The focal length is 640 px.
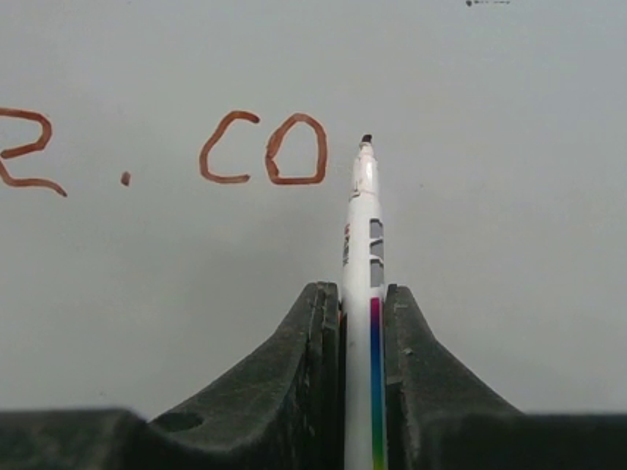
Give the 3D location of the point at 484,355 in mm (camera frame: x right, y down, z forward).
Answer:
(68, 48, 247)

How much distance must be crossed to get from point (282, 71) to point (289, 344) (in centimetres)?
12.8

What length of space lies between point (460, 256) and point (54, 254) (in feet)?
0.484

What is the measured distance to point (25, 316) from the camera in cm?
25.2

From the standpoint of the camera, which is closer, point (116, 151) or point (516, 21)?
point (516, 21)

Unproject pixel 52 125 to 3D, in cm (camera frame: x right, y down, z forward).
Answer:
(-8.6, -3.6, 22.0)

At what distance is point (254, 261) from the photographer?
240 mm

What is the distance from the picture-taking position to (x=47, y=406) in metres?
0.267

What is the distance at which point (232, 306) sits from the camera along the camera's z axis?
24.8 cm

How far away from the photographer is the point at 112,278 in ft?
0.802

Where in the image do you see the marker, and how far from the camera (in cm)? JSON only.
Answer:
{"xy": [361, 243], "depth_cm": 15.4}

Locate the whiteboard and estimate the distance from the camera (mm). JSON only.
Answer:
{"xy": [525, 155], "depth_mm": 217}

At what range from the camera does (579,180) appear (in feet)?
0.722

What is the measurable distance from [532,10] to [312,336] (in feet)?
0.476

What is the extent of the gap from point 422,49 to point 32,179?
139 millimetres

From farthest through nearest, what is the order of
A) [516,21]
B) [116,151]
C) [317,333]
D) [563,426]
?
1. [116,151]
2. [516,21]
3. [317,333]
4. [563,426]

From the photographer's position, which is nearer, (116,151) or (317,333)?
(317,333)

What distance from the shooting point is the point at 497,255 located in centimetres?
23.4

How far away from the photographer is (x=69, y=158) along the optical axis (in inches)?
8.85
